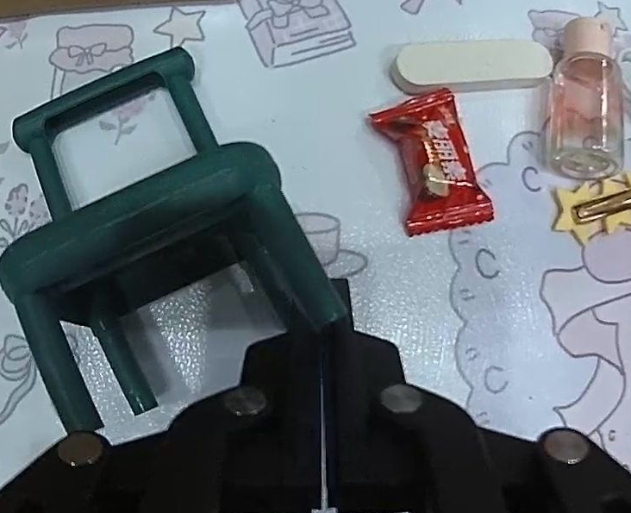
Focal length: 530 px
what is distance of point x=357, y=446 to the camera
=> 0.082 m
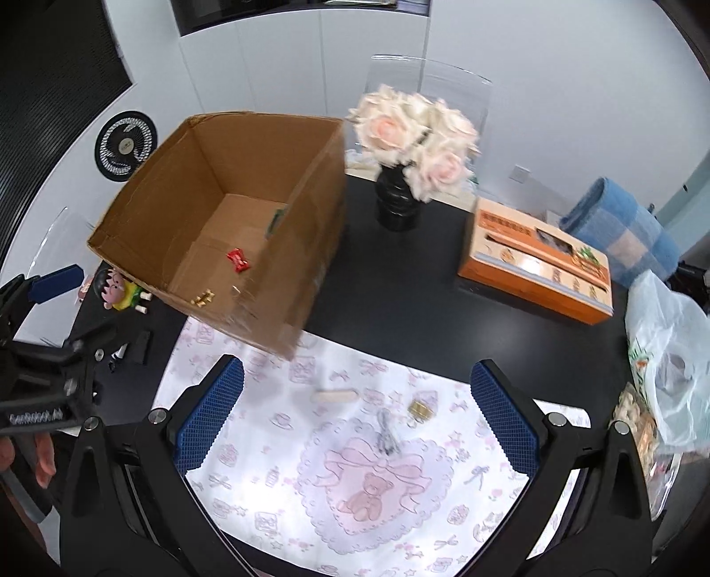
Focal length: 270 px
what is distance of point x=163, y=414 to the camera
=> 0.065 m
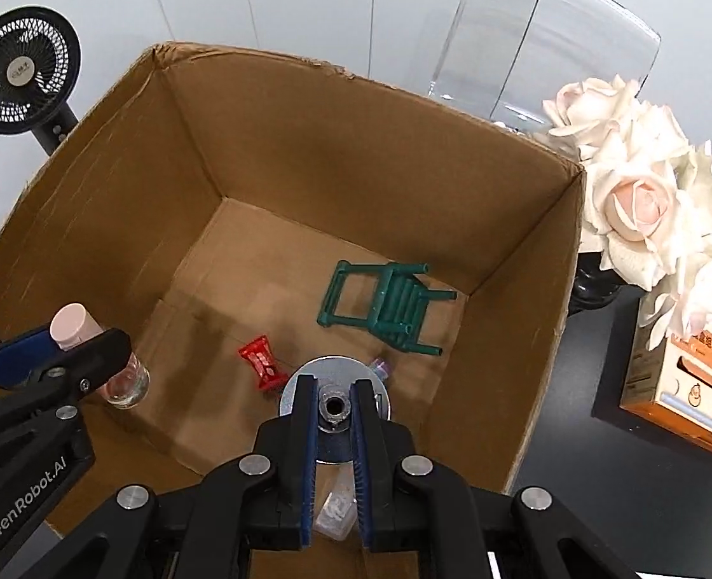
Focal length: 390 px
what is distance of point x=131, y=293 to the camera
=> 0.312 m
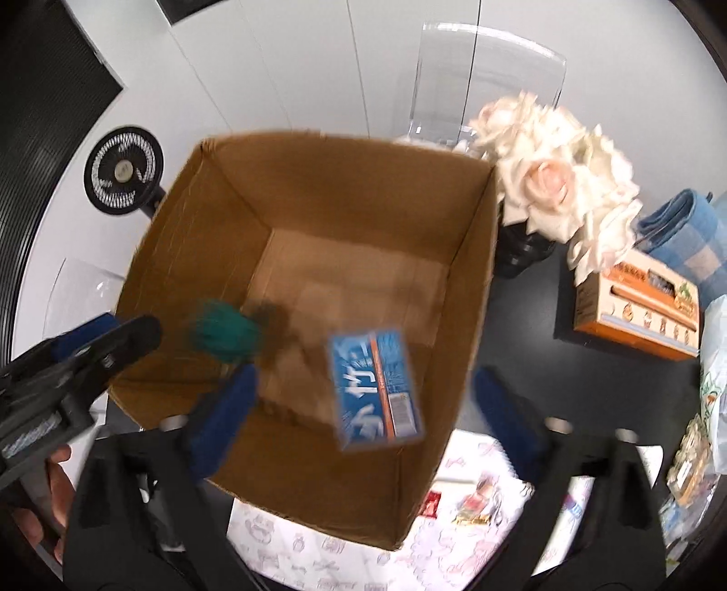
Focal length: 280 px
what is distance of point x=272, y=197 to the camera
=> 0.309 m
